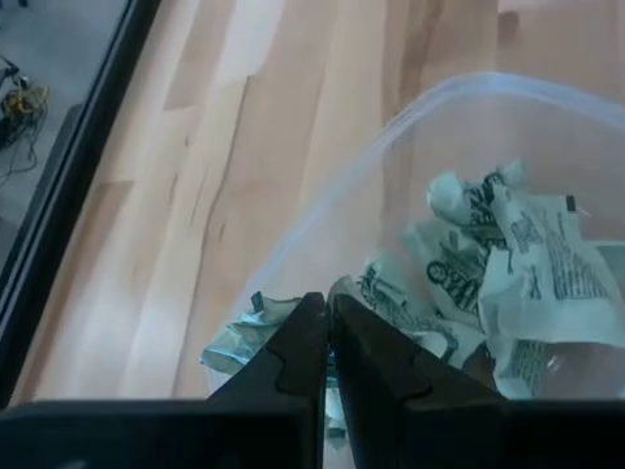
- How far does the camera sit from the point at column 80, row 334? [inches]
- Depth: 9.8 in.
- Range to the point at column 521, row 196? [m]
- Somewhere near 0.143 m.
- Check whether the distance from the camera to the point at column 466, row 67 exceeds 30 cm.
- no
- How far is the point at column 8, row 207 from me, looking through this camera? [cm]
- Estimated at 211.5 cm.
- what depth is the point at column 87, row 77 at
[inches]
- I'd say 88.3 in.
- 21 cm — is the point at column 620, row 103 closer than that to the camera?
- yes
